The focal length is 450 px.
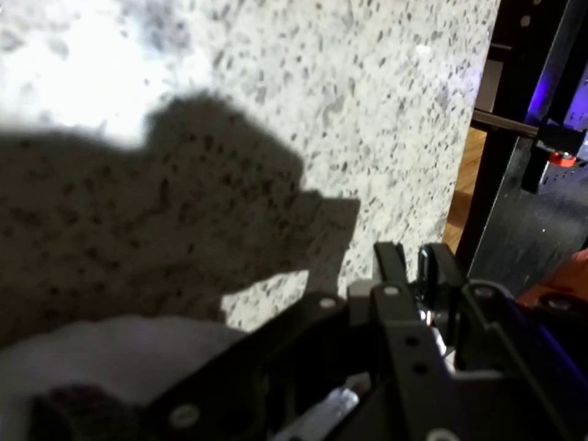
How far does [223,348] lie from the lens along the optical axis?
0.126 m

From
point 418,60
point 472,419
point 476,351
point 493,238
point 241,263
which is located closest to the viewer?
point 472,419

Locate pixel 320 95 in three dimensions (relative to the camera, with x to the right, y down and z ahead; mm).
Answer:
(8, -38, 136)

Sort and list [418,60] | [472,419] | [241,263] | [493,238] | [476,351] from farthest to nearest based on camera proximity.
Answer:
[493,238], [418,60], [241,263], [476,351], [472,419]

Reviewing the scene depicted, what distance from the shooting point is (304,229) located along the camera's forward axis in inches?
6.21

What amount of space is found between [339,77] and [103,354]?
10.0 centimetres

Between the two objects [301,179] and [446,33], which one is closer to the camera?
[301,179]

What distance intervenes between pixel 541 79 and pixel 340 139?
0.669 ft

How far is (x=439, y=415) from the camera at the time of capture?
0.238 feet

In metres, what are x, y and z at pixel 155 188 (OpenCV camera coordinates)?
(-0.033, -0.008, 0.111)

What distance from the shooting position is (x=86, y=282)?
10.8 centimetres

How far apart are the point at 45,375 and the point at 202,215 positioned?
1.98 inches

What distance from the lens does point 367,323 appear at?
121 millimetres

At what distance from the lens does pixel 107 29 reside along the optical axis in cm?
8.9

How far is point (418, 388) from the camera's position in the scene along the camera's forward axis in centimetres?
8.1

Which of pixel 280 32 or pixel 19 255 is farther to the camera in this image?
pixel 280 32

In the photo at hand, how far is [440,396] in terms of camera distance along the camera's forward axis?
78 millimetres

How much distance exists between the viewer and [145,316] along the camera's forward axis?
12.5cm

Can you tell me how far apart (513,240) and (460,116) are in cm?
22.7

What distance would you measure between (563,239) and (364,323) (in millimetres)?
536

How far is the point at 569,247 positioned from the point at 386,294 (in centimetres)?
59.9

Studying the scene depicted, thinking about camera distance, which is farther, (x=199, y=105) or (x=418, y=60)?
(x=418, y=60)

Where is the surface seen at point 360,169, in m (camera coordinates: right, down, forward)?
(0.025, -0.019, 0.167)
